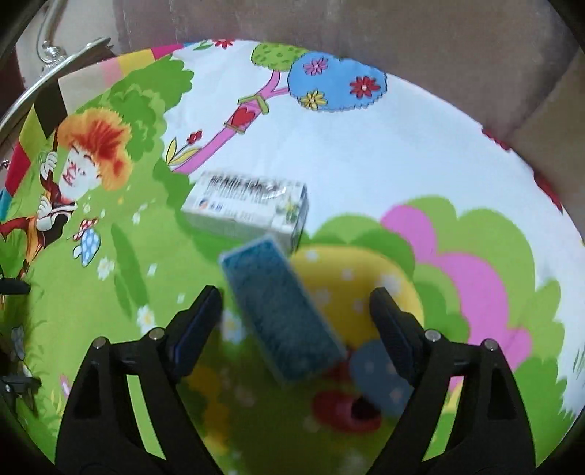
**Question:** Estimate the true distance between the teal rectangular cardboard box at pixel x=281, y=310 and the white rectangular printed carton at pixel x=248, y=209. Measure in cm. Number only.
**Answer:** 6

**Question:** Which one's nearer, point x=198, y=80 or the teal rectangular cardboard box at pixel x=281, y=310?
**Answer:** teal rectangular cardboard box at pixel x=281, y=310

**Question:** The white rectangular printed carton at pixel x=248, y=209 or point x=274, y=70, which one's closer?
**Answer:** white rectangular printed carton at pixel x=248, y=209

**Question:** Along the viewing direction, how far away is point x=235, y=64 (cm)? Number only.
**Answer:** 21

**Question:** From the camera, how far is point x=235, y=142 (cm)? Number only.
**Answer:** 18

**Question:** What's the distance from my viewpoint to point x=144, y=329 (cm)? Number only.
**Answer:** 10

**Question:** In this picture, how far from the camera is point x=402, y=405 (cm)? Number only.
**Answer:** 8

